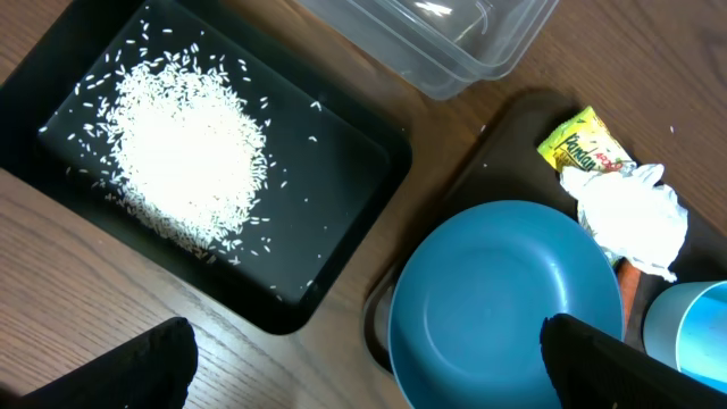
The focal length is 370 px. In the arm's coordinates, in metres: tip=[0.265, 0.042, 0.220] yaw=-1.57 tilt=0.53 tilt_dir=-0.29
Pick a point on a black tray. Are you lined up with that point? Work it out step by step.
Black tray: at (344, 170)
Going straight down, the gripper lands at: (319, 256)
Error right in the picture ≈ 0.020 m
Error up in the picture ≈ 0.075 m
Picture right, in the arm's axes = (cos(yaw), sin(yaw)) = (cos(-1.57), sin(-1.57)) = (0.001, -1.000)
Picture up, in the arm's axes = (-sin(yaw), cos(yaw)) = (1.000, 0.001)
Move = error right × picture right + error up × picture up = 0.020 × (0.001, -1.000) + 0.075 × (1.000, 0.001) = (0.075, -0.020) m
Target = tip + move = (0.265, 0.042) + (0.075, -0.020) = (0.340, 0.022) m
Length of the move = √(0.075² + (-0.020)²) = 0.078 m
Lined up (within 0.02 m)? 0.078 ≥ 0.02, so no
